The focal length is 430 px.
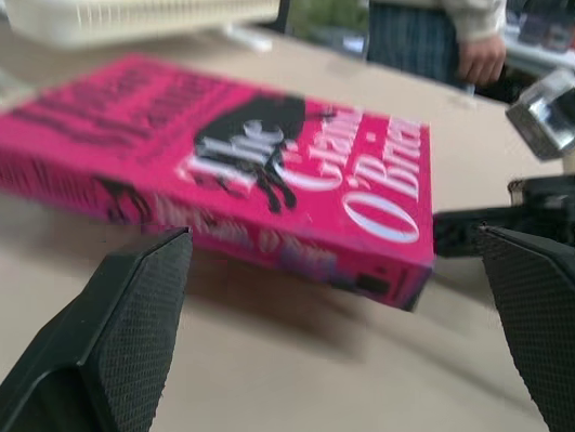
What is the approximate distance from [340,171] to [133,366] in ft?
0.57

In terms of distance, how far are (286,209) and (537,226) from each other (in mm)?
141

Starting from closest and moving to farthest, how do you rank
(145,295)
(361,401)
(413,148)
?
(145,295) < (361,401) < (413,148)

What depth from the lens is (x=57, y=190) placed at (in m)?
0.21

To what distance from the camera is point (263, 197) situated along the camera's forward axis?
0.20 m

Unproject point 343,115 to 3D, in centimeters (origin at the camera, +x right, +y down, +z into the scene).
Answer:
(3.8, -6.8, 28.7)

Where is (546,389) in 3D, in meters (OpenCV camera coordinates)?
(0.046, 0.031, 0.075)

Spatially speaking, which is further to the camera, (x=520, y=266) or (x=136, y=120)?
(x=136, y=120)

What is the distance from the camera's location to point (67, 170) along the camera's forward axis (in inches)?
7.90

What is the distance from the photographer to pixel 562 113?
0.21 m

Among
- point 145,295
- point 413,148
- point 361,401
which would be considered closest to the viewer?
point 145,295

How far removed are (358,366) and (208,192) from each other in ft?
0.35

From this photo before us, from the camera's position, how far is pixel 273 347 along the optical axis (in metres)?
0.20

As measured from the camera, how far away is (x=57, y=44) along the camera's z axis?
1.172 ft

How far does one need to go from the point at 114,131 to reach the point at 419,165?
17.0 centimetres

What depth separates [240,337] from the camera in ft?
0.68

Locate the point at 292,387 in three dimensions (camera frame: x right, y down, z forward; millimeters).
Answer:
(2, 75, 188)

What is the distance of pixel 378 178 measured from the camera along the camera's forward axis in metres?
0.23

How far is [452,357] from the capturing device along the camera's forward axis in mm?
213

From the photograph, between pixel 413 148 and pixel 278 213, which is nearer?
pixel 278 213

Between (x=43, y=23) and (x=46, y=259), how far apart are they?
22.2cm

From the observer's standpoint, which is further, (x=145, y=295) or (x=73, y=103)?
(x=73, y=103)
